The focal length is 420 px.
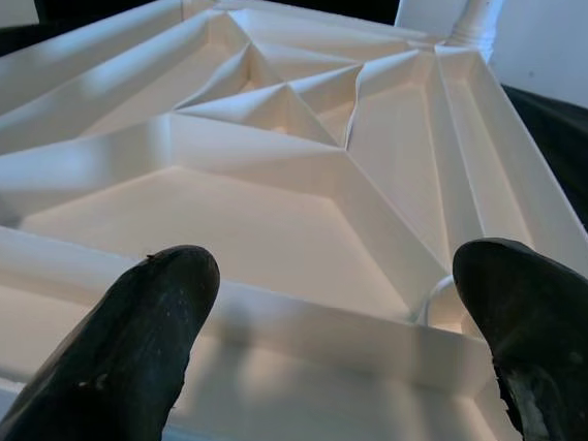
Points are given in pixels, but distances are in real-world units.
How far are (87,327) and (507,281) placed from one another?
0.075m

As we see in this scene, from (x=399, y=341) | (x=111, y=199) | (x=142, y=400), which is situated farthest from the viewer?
(x=111, y=199)

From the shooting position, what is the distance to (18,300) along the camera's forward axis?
0.139 meters

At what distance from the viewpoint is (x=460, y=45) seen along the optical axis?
38.6 centimetres

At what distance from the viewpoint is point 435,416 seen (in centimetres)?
12.9

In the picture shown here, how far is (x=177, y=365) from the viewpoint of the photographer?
3.25 inches

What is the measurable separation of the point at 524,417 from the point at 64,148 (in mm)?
175

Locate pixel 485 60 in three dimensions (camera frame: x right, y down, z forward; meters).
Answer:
(0.179, -0.150, 0.383)

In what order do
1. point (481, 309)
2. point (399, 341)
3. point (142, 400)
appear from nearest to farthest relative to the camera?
1. point (142, 400)
2. point (481, 309)
3. point (399, 341)

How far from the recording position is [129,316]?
6.6cm

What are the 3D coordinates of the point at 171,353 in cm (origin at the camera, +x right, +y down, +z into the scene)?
(-2.3, 2.5, 7.7)

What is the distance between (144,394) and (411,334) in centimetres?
8.3

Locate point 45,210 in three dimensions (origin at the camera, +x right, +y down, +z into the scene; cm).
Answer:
(-10.1, -0.4, 17.1)

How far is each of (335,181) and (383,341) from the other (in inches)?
3.57

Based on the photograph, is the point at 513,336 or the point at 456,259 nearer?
the point at 513,336

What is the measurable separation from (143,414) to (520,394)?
0.064 metres

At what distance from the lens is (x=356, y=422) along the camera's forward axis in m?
0.124

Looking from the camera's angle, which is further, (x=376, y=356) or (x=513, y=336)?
(x=376, y=356)

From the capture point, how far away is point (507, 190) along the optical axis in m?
0.209

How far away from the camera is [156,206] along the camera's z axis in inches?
7.30

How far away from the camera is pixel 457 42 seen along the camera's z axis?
386mm

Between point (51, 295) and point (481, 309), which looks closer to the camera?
point (481, 309)
